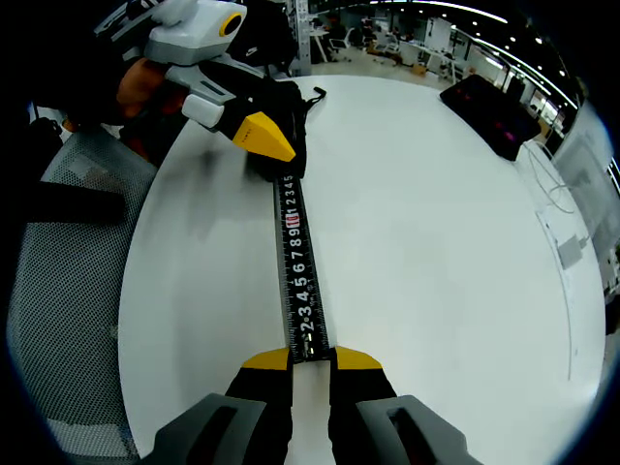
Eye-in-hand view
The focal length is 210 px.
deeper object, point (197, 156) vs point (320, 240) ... Point (197, 156).
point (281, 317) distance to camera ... 0.137m.
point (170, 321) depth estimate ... 0.135m.
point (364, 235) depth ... 0.158m.
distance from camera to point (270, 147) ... 0.147m.
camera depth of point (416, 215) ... 0.165m.
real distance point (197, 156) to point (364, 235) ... 0.245m.
